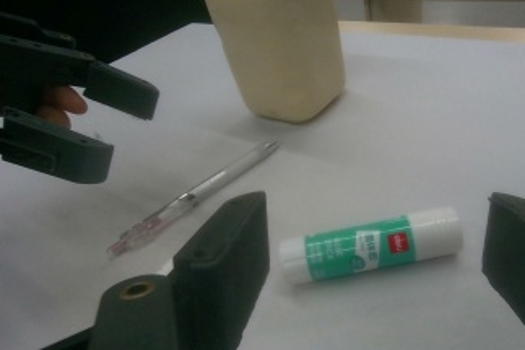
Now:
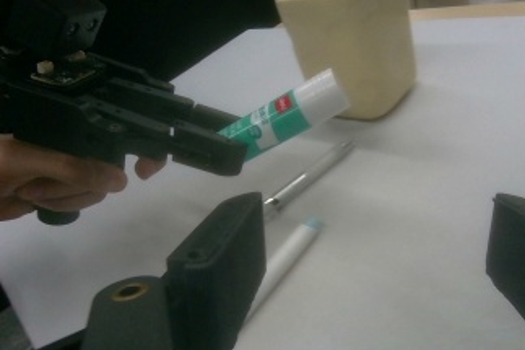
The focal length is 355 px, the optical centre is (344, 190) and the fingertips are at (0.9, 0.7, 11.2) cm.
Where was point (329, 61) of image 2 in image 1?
[257, 62]
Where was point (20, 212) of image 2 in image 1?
out of view
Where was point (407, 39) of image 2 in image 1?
[336, 49]
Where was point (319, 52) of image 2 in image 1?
[248, 53]
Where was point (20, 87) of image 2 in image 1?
out of view
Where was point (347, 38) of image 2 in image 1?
[275, 41]
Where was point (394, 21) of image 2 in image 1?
[322, 30]
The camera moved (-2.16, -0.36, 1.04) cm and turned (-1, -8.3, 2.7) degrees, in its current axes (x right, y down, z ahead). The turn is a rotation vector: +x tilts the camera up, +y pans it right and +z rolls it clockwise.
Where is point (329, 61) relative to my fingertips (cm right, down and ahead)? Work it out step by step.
Same point in image 1: (257, 62)
Lens distortion: small
Without the rotation = (257, 62) rotated by (1, 8.3, -2.7) degrees = (304, 61)
Parallax in x = 304 − 329 = -25 px
Pixels from centre = 304 − 344 = -40 px
Depth = (focal length × move right − pixels from centre × move ahead) / parallax = (355 × (-2.16) − (-40) × 1.04) / (-25) = (-766.8 − (-41.6)) / (-25) = -725.2 / (-25) = 29.0 cm
Right of the camera = (x − centre x) × depth / focal length = (329 − 344) × 29.0 / 355 = -1.2 cm
Down from the camera = (y − centre y) × depth / focal length = (61 − 190) × 29.0 / 355 = -10.5 cm
Offset = (right, down, depth) − fingertips = (-1.2, -10.5, 29.0) − (0.9, 0.7, 11.2) = (-2.1, -11.2, 17.8) cm
If I closed now, would that point be between the fingertips? no
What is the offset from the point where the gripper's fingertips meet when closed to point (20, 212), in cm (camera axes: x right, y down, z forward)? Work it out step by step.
Same point in image 1: out of view, so can't triangulate
Estimated depth ≈ 23.9 cm
Right of the camera ≈ -22.1 cm
Down from the camera ≈ 1.5 cm
Offset = (right, down, depth) − fingertips = (-22.1, 1.5, 23.9) − (0.9, 0.7, 11.2) = (-23.0, 0.8, 12.7) cm
If I closed now, would that point be between the fingertips? no
